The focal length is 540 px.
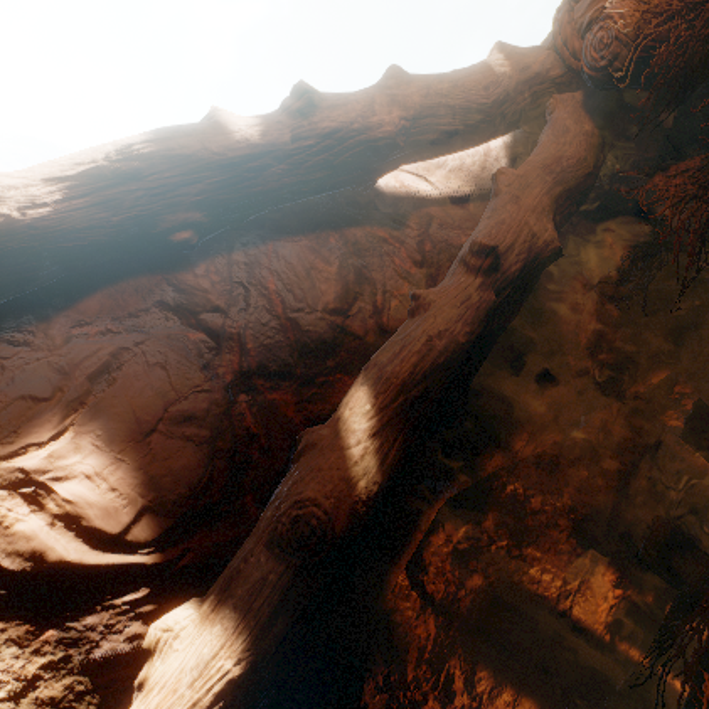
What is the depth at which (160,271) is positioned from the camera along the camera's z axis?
235 cm

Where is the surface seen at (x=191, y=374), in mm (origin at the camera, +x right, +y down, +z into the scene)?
(-622, 82, 2214)

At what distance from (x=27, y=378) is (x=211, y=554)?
91 cm

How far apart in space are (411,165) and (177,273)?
5.08 feet

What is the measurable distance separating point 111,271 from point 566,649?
2.78 metres

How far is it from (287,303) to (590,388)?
1.67m

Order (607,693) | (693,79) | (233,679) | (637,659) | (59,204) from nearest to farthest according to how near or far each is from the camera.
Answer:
(233,679)
(59,204)
(693,79)
(607,693)
(637,659)

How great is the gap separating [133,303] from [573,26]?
8.48 feet

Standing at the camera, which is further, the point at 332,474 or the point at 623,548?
the point at 623,548

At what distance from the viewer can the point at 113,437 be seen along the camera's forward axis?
207 cm

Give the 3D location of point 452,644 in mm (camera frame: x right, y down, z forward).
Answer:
(466, 1360, 2467)

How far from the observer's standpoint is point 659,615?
9.15ft

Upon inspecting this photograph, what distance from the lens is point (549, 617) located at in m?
2.63

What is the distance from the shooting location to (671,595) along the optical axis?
9.24ft

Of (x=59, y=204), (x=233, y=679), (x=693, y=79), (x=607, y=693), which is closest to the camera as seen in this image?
(x=233, y=679)

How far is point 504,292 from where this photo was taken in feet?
7.52

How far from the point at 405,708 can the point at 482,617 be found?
53cm

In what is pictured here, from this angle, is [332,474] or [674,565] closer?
[332,474]

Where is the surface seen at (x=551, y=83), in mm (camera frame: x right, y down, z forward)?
(1113, -1520, 2923)

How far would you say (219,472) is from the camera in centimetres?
219

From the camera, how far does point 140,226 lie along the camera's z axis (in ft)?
7.31

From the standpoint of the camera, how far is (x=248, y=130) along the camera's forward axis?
2.28 metres

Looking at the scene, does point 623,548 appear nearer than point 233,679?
No
